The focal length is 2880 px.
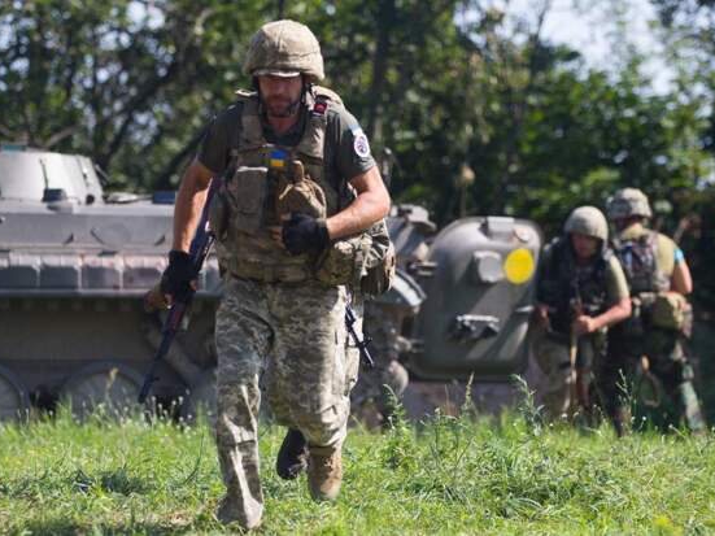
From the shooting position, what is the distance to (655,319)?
18.1 meters

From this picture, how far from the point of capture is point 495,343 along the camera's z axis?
65.3 ft

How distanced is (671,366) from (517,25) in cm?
1145

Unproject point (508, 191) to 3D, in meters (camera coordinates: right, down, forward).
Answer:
(1.54, -0.78, 29.52)

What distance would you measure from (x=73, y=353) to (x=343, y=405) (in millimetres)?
8343

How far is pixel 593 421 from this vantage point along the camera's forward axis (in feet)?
57.4

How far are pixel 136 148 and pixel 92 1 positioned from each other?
4.39 meters

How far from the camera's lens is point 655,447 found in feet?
44.5

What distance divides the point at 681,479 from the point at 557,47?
17.6 metres

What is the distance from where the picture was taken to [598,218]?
17.6m

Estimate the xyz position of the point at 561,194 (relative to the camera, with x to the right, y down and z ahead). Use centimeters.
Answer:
(199, -72, 2810)

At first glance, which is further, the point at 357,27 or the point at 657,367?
the point at 357,27

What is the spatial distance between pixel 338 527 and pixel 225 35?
20834 millimetres

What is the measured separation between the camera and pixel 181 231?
35.7ft

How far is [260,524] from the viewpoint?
10.1 m

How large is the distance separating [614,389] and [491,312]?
1.73m

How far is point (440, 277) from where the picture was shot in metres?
19.7

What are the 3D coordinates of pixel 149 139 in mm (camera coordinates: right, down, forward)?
(-2462, -1523, 34149)

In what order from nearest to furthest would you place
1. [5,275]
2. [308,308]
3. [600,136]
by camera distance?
[308,308]
[5,275]
[600,136]

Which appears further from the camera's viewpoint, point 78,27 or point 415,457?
point 78,27

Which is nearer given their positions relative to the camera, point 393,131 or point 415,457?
point 415,457

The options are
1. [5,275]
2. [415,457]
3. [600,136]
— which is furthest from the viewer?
[600,136]

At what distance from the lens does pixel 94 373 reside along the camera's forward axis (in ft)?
61.1
